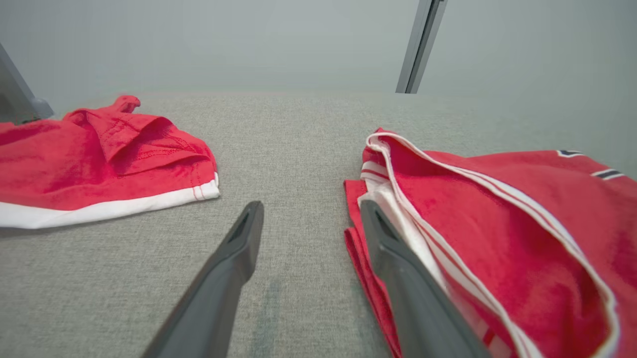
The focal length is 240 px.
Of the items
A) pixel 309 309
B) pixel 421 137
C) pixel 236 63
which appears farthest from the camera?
pixel 236 63

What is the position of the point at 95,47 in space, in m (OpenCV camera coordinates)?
(-0.517, -0.331, 0.529)

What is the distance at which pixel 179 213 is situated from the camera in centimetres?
17.3

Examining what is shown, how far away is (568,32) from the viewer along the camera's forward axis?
57.1 cm

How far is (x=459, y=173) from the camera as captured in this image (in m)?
0.16

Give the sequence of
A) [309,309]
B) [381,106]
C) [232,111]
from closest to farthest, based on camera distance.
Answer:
[309,309]
[232,111]
[381,106]

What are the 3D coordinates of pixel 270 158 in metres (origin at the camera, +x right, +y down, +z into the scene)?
(-0.044, -0.029, 0.222)

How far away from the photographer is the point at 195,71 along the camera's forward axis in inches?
23.08

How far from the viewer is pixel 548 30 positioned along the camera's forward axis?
1.869 feet

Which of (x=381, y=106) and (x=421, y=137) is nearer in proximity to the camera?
(x=421, y=137)

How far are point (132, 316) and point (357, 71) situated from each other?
2.143 feet

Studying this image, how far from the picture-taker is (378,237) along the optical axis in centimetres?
8.1

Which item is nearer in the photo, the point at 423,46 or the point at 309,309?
the point at 309,309

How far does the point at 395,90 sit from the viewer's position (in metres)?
0.67

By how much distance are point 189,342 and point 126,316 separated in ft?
0.35

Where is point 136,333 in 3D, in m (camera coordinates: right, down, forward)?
(-0.095, 0.075, 0.121)

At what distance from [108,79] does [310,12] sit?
0.52 metres

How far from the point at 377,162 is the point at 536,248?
0.349 ft

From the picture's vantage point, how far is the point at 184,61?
56.9 cm

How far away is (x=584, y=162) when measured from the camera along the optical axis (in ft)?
0.58

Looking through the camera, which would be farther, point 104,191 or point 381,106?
point 381,106

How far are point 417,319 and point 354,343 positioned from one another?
0.08 m

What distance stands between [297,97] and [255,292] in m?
0.27
